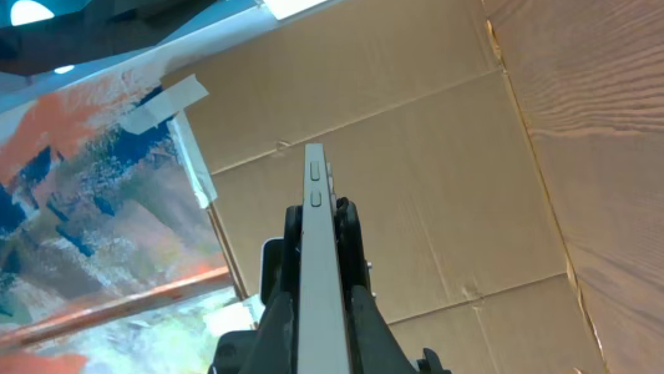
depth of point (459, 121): 0.738 m
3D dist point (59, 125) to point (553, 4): 0.906 m
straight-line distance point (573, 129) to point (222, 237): 0.630 m
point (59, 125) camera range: 0.811 m
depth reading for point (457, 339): 0.789 m
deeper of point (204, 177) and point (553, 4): point (204, 177)
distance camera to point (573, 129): 0.564 m
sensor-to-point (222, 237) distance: 0.811 m
